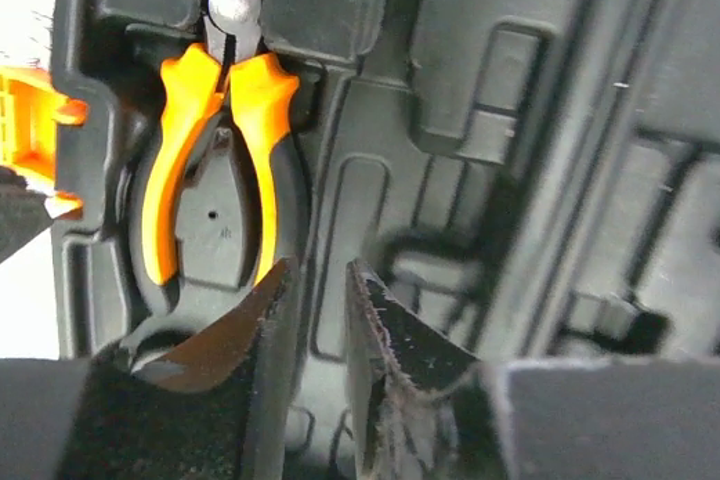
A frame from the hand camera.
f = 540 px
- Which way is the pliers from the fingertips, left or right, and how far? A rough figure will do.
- Just about 3 centimetres left.
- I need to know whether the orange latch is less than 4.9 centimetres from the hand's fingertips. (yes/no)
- No
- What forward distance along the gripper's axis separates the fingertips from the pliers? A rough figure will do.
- About 5 centimetres along the axis.
